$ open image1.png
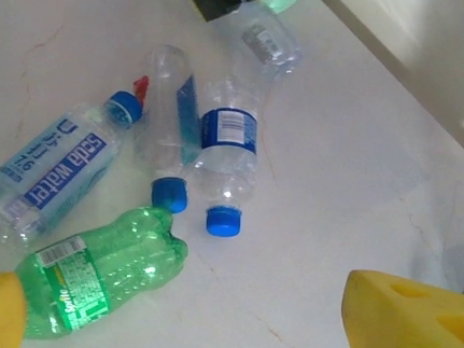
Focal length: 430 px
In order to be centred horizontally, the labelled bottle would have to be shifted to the right.
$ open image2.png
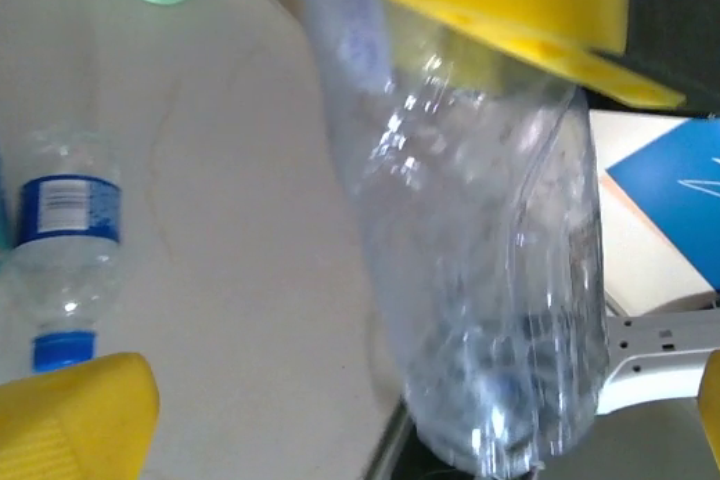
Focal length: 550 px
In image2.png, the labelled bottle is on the left.
